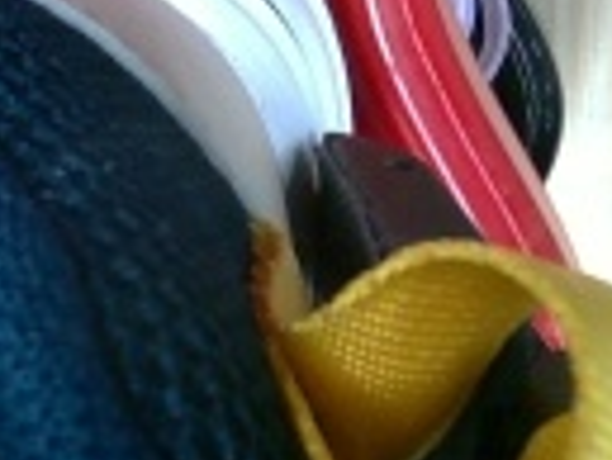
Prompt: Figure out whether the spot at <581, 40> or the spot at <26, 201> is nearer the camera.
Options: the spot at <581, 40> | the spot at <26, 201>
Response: the spot at <26, 201>

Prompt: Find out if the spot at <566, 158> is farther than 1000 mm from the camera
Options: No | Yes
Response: No

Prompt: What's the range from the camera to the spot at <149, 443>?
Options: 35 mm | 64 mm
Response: 64 mm

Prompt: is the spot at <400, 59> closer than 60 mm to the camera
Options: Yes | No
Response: No

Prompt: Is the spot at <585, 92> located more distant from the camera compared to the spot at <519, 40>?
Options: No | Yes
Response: Yes

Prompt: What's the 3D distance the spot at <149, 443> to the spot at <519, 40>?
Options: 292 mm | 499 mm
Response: 292 mm

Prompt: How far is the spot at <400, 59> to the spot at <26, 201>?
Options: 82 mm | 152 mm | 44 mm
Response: 82 mm

